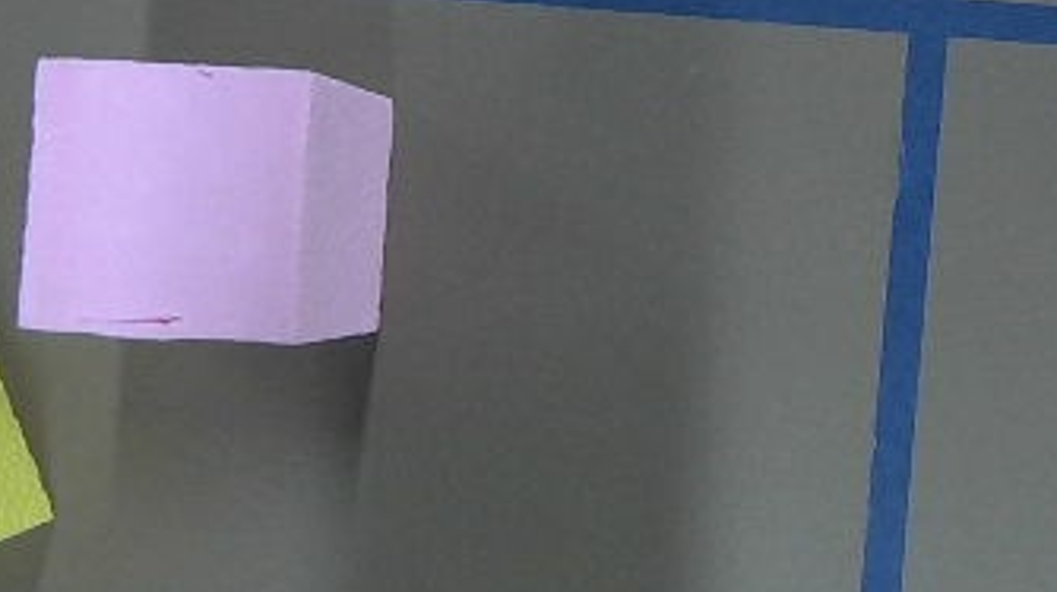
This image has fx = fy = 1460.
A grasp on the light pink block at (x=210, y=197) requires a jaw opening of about 0.081 meters.
